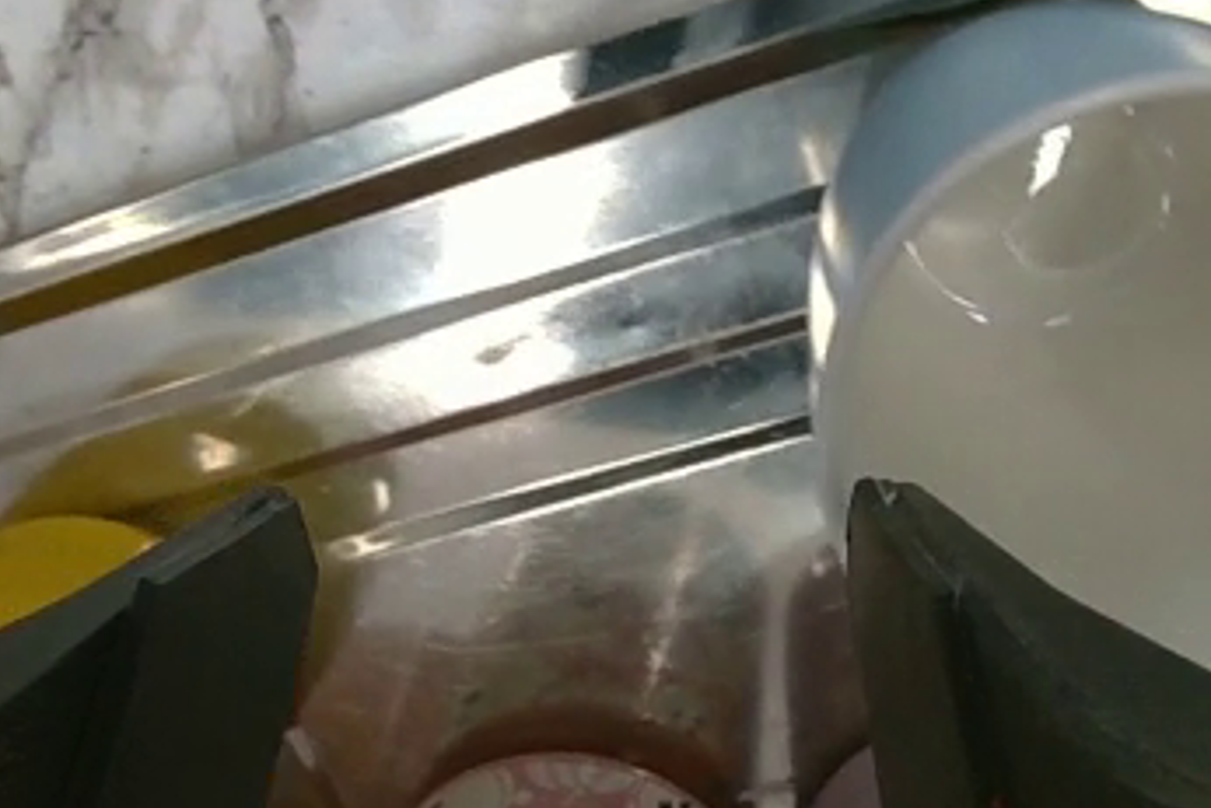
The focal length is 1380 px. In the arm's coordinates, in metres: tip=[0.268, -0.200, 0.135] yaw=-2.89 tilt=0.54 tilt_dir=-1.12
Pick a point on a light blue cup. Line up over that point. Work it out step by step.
Light blue cup: pixel (1163, 299)
Where the gripper would land: (671, 230)
Error right in the image ≈ 0.088 m
Error up in the image ≈ -0.005 m
Image right, in the arm's axes = (cos(yaw), sin(yaw)) = (cos(-2.89), sin(-2.89)) = (-0.969, -0.249)
Image up, in the arm's axes = (-sin(yaw), cos(yaw)) = (0.249, -0.969)
Move = error right × image right + error up × image up = 0.088 × (-0.969, -0.249) + (-0.005) × (0.249, -0.969) = (-0.087, -0.017) m
New position = tip + move = (0.268, -0.200) + (-0.087, -0.017) = (0.181, -0.217) m
Length of the move = √((-0.087)² + (-0.017)²) = 0.089 m
Lined up already (within 0.02 m)? 0.089 ≥ 0.02, so no
